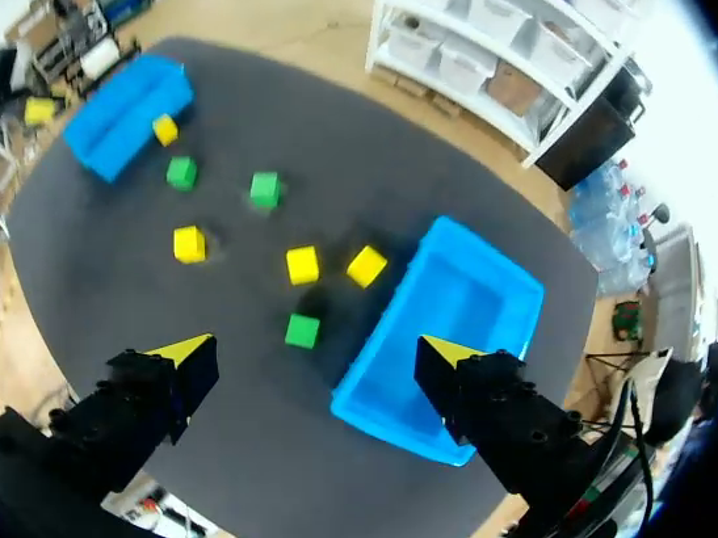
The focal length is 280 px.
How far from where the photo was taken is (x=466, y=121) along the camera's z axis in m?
1.357

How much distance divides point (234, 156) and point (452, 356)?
381mm

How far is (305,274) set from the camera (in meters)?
0.290

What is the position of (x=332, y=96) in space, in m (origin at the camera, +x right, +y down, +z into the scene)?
(-0.037, -0.283, 0.393)

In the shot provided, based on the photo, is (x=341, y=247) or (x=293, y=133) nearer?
(x=341, y=247)

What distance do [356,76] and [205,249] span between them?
59.61 inches

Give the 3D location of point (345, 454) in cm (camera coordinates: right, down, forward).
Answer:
(-0.9, 22.5, 28.0)

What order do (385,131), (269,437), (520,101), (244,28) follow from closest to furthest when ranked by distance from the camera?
(269,437)
(385,131)
(520,101)
(244,28)

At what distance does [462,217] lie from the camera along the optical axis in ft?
1.206

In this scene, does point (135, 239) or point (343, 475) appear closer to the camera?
point (343, 475)

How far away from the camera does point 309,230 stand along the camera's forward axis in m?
0.334

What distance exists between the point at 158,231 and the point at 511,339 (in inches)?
19.08

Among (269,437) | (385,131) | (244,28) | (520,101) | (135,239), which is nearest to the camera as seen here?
(269,437)

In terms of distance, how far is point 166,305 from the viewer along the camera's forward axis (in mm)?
287

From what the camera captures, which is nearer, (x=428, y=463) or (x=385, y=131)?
(x=428, y=463)

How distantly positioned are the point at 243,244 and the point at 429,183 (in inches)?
10.47

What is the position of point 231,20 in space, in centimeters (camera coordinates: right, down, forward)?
(-98.9, -204.3, 140.2)

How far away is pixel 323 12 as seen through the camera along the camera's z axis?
4.933ft

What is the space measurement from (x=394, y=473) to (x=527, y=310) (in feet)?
0.852

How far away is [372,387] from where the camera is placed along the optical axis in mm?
297

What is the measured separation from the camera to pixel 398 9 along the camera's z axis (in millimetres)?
991

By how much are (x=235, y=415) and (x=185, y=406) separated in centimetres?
25.4

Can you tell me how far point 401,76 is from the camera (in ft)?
4.360
